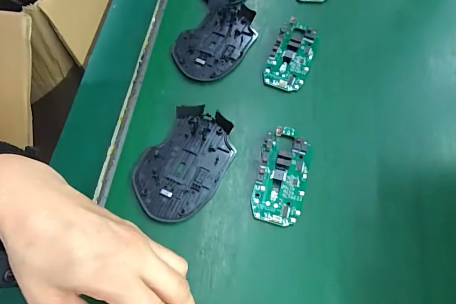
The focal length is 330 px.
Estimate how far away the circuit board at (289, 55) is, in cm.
35.9
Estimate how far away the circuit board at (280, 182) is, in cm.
30.5
